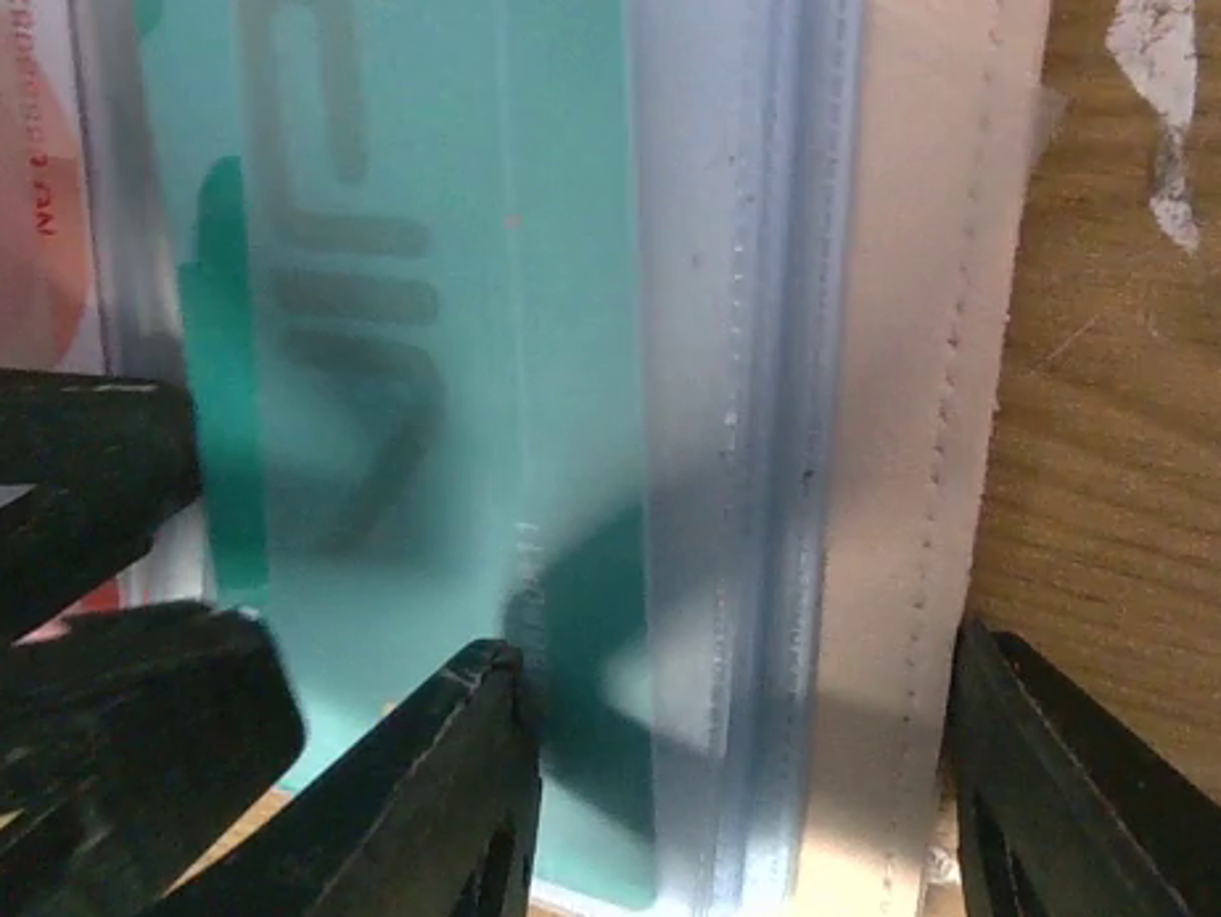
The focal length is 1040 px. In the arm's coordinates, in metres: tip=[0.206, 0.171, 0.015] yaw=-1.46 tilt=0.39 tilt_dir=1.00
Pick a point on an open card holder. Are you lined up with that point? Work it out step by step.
Open card holder: pixel (934, 231)
Spot straight below the gripper: (744, 695)
Error right in the picture ~ 0.016 m
Error up in the picture ~ 0.044 m
Picture right, in the arm's axes = (cos(yaw), sin(yaw)) = (cos(-1.46), sin(-1.46)) = (0.111, -0.994)
Picture up, in the arm's axes = (-sin(yaw), cos(yaw)) = (0.994, 0.111)
Move = error right * picture right + error up * picture up = 0.016 * (0.111, -0.994) + 0.044 * (0.994, 0.111) = (0.046, -0.011) m
New position = tip + move = (0.206, 0.171) + (0.046, -0.011) = (0.252, 0.160) m
Length of the move = sqrt(0.046**2 + (-0.011)**2) = 0.047 m
Lined up (within 0.02 m)? 0.047 >= 0.02, so no
